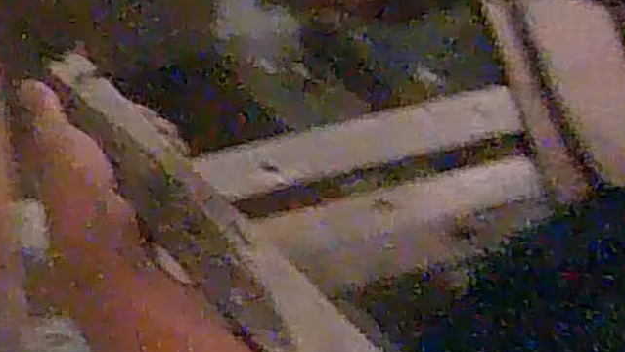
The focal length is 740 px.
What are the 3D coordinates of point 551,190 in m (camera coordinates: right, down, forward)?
(0.196, 0.012, 0.609)

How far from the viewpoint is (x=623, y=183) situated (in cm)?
59.7

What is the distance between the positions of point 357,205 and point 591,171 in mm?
193

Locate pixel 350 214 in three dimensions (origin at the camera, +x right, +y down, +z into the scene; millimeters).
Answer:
(32, 32, 615)

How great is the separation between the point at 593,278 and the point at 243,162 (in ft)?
0.956

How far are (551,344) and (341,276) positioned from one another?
0.163 m

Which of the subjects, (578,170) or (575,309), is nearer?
(575,309)

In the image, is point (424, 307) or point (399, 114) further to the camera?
point (399, 114)

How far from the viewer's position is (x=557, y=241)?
0.587 m

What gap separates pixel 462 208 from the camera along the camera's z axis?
614 millimetres

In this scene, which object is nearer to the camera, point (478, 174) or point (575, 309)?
point (575, 309)

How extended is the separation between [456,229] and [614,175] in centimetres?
13.4

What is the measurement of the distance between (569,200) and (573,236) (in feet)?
0.103

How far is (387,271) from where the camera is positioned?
23.34 inches

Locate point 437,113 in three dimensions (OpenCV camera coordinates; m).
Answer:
(0.108, -0.054, 0.641)

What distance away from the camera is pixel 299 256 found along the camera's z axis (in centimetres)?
59.7

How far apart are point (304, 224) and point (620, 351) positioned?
0.253 metres

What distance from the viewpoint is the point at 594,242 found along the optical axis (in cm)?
58.0

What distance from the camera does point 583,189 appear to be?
604 mm

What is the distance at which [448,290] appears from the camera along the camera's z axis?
22.83 inches

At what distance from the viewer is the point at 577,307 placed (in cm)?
55.3
